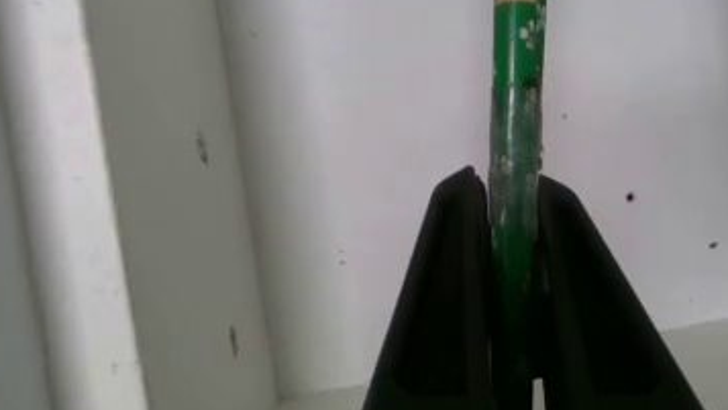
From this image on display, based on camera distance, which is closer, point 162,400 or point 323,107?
point 162,400

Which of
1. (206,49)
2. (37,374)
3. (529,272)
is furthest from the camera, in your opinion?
(206,49)

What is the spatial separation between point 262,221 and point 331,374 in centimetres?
6.4

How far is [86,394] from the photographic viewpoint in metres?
0.142

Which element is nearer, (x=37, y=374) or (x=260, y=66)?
(x=37, y=374)

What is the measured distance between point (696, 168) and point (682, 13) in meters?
0.063

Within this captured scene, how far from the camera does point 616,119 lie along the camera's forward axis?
0.254 meters

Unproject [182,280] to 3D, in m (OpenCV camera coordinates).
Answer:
(-0.046, 0.020, 0.178)

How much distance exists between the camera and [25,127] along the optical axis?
144mm

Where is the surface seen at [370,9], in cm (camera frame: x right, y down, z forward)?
(0.3, -7.5, 25.5)

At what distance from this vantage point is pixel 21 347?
13.7cm

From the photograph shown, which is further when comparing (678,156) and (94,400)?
(678,156)

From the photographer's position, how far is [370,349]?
0.840ft

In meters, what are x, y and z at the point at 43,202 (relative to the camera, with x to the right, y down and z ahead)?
(-0.064, 0.000, 0.144)

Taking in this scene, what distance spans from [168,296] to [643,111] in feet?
0.625

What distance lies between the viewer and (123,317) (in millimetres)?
145

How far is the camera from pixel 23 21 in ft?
0.473

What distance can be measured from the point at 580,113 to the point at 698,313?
0.313ft

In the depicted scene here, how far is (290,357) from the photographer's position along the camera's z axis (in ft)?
0.845

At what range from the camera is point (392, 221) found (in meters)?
0.257

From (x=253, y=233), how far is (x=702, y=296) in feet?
0.593

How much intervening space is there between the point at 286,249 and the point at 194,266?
0.071m

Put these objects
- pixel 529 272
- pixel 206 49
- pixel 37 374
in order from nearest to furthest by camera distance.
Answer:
pixel 529 272 → pixel 37 374 → pixel 206 49
